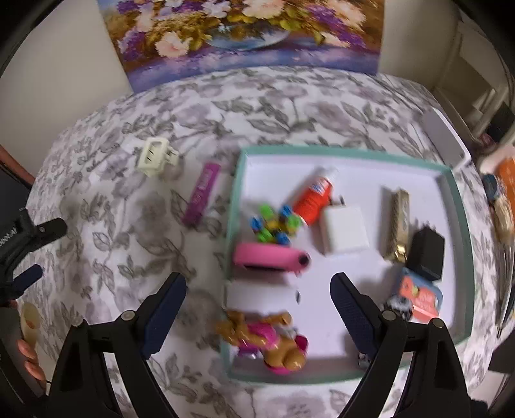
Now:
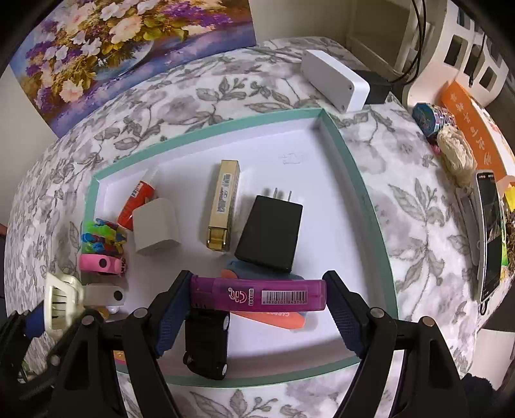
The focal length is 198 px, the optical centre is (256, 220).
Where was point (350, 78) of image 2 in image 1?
[462, 147]
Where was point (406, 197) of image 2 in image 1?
[476, 243]
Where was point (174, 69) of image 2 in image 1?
[301, 68]
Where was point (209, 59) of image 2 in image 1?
[338, 73]
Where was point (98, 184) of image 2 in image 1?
[247, 160]
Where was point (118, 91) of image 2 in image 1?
[232, 65]
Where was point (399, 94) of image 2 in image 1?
[474, 159]
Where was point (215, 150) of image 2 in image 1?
[379, 173]
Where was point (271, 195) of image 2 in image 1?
[419, 224]
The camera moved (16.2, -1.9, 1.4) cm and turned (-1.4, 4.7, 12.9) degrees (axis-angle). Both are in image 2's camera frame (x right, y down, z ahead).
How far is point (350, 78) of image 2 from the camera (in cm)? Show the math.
Same point in image 1: (462, 147)
Lens distortion: too large to triangulate
Depth by eye ≈ 16.2 cm
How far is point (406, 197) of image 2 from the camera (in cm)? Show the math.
Same point in image 1: (476, 243)
Lens distortion: too large to triangulate
Depth by eye ≈ 16.4 cm
